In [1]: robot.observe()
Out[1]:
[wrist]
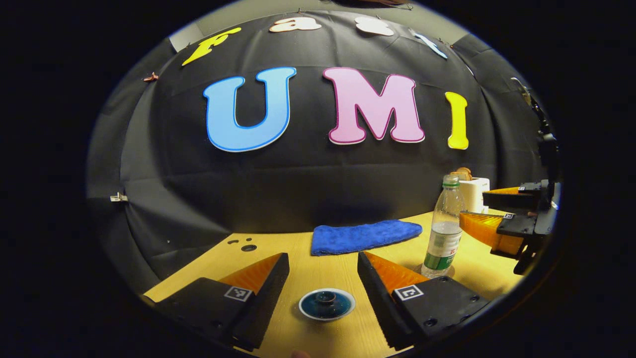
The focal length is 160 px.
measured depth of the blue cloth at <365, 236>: 48.8 cm
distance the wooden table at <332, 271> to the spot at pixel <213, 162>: 53.0 cm
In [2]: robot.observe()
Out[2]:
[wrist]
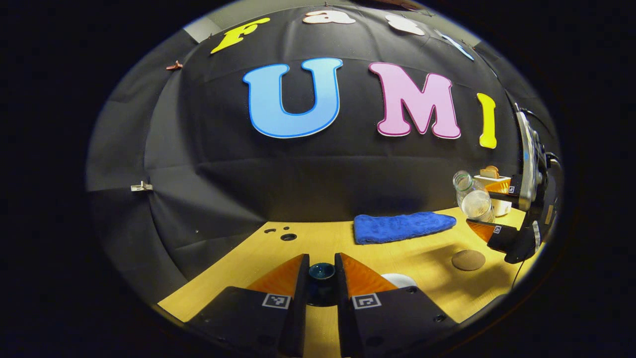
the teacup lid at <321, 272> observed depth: 12.0 cm
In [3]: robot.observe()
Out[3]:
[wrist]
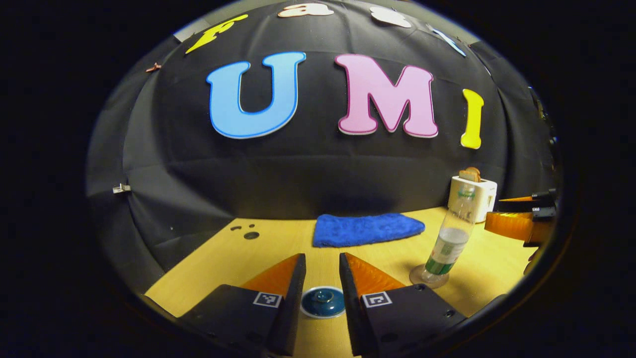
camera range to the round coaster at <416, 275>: 23.9 cm
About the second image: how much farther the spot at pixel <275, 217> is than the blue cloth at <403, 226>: 15.8 cm
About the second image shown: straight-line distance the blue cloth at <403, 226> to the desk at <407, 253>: 15.8 cm
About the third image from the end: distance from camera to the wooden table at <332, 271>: 33.9 cm
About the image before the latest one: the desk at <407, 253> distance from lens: 34.0 cm
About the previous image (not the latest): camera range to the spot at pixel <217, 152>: 50.1 cm
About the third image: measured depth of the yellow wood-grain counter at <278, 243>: 46.7 cm
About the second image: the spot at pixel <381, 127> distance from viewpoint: 45.6 cm
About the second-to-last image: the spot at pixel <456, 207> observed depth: 54.5 cm
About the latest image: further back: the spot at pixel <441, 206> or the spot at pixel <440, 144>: the spot at pixel <441, 206>
